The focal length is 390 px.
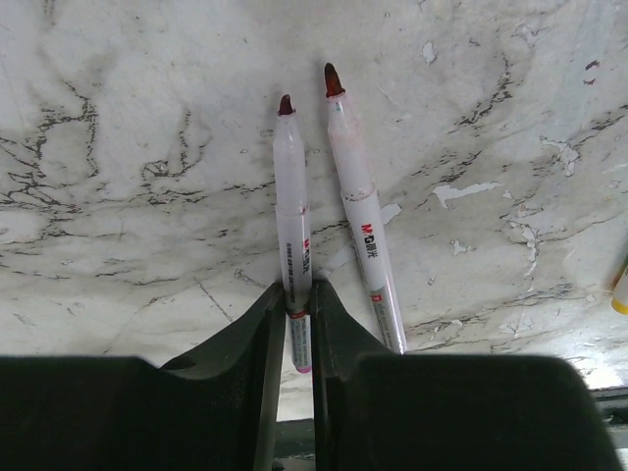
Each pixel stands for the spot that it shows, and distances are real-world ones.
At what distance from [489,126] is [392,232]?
0.04 m

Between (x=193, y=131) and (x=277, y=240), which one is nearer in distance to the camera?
(x=193, y=131)

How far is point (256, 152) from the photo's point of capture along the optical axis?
0.10 metres

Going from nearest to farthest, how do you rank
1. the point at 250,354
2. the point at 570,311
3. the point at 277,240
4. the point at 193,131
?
the point at 250,354 → the point at 193,131 → the point at 277,240 → the point at 570,311

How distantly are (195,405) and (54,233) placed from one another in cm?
10.8

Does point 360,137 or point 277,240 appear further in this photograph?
point 277,240

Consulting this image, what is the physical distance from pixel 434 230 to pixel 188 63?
88 mm

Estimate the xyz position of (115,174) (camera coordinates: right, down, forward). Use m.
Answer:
(-0.057, -0.019, 0.108)

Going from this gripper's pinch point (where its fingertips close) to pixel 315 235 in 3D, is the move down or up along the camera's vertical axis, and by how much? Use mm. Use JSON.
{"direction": "up", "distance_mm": 20}

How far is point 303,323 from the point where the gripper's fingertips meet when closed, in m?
0.01

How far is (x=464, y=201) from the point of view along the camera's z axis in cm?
11.9

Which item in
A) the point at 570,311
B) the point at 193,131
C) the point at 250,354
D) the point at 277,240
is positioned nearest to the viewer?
the point at 250,354

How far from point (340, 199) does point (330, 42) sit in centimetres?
4.6

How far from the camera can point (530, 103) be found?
0.10 metres

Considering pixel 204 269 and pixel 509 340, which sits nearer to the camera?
pixel 204 269

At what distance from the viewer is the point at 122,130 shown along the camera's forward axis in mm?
98

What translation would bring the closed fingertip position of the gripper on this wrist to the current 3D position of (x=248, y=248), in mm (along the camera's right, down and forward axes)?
(-16, -16, -17)

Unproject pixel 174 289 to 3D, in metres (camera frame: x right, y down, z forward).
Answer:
(-0.055, 0.019, 0.148)

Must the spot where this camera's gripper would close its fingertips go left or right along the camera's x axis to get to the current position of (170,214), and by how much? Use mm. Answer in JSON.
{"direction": "left", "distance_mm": 39}

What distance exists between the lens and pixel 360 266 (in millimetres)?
132

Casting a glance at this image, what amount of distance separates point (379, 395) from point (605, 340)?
209 millimetres

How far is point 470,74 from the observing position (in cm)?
9.0

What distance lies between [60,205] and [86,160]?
0.02 m

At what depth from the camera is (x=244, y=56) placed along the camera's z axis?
8.6 cm

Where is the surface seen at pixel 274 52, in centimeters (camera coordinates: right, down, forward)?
(-1.0, -4.2, 8.6)

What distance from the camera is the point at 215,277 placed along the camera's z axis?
5.62 inches

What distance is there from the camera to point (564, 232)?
5.13 inches
